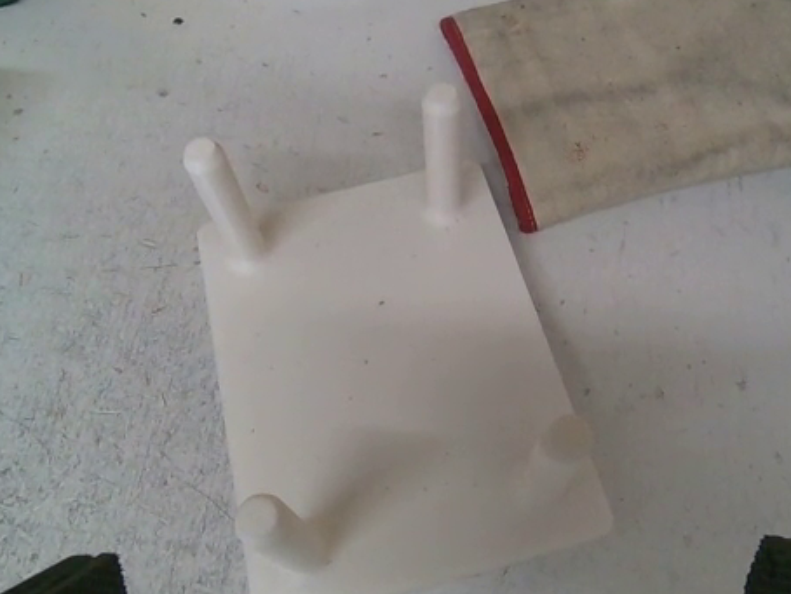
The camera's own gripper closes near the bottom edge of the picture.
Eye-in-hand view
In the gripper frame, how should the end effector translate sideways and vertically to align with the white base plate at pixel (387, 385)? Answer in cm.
Left: 1.4 centimetres, down: 4.9 centimetres.
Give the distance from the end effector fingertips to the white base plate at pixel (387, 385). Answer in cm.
14.8 centimetres.
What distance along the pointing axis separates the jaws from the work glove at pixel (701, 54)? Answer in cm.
25.9 centimetres.
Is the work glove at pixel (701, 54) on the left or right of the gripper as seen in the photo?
Right.
